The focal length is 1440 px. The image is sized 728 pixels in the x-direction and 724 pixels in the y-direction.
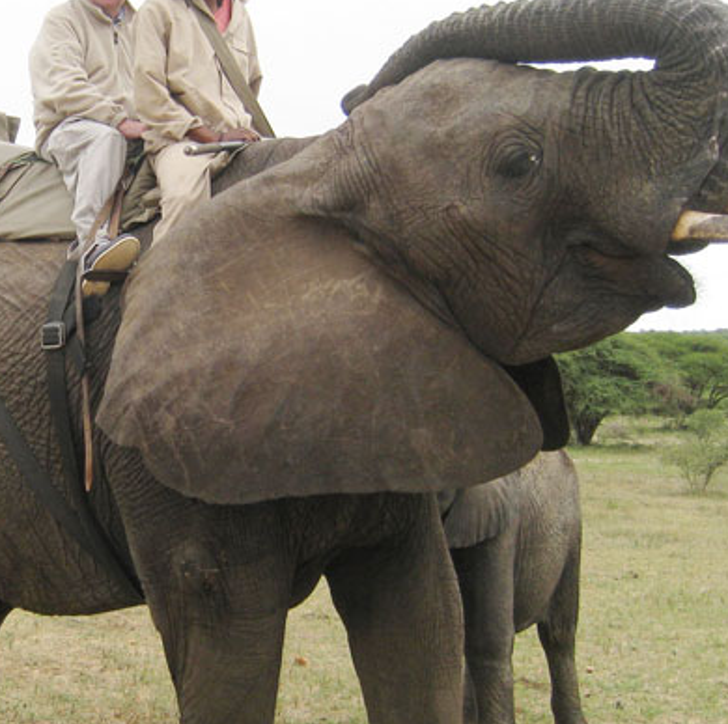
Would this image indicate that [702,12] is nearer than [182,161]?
Yes

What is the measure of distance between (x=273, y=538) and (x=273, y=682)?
482mm

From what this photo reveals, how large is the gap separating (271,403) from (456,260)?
63 centimetres

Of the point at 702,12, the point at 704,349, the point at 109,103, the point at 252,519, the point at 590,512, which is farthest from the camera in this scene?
the point at 704,349

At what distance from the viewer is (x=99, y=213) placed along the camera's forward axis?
15.9 ft

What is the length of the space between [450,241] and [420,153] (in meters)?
0.25

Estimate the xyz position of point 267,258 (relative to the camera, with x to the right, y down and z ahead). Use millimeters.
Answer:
(-269, -289, 4044)

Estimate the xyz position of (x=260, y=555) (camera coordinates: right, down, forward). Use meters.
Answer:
(-0.31, 0.58, 4.32)

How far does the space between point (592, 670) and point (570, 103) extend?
5.91m

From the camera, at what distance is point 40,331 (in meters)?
4.79

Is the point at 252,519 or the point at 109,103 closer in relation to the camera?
the point at 252,519

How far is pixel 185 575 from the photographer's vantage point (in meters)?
4.32

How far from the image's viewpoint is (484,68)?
3.86 m

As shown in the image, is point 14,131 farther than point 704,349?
No

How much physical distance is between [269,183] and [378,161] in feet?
1.28

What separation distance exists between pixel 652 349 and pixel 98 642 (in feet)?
102

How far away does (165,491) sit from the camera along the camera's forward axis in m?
4.35

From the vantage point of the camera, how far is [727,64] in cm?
345

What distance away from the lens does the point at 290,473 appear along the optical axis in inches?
155

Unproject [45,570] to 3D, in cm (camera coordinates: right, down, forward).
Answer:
(-110, 72, 497)

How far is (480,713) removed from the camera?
20.4 feet

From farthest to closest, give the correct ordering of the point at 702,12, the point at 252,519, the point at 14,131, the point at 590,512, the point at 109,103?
the point at 590,512 > the point at 14,131 > the point at 109,103 > the point at 252,519 > the point at 702,12

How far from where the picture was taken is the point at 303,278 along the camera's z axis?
399cm
